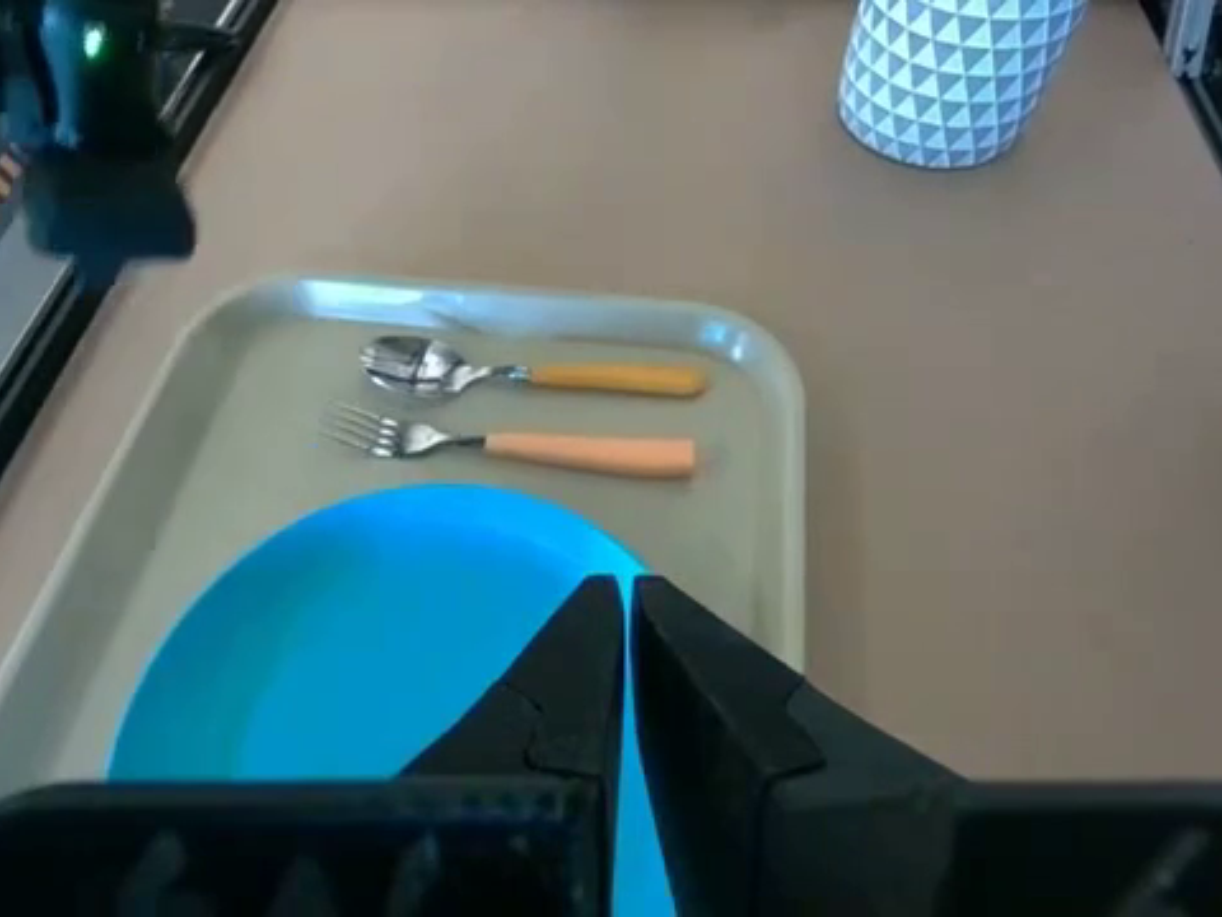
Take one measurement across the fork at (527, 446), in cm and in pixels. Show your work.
Physical span ≈ 20.7 cm
Edge pixels: (321, 426), (694, 464)
Span in pixels = √((694 − 321)² + (464 − 426)²) = 375 px
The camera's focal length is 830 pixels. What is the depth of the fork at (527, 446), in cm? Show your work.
Depth = focal length × physical span ÷ span in pixels = 830 × 20.7 ÷ 375 = 45.8 cm
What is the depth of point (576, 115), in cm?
61.0
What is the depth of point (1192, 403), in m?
0.449
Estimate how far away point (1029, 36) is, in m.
0.483
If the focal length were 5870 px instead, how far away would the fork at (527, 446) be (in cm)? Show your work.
Depth = focal length × physical span ÷ span in pixels = 5870 × 20.7 ÷ 375 = 324.0 cm
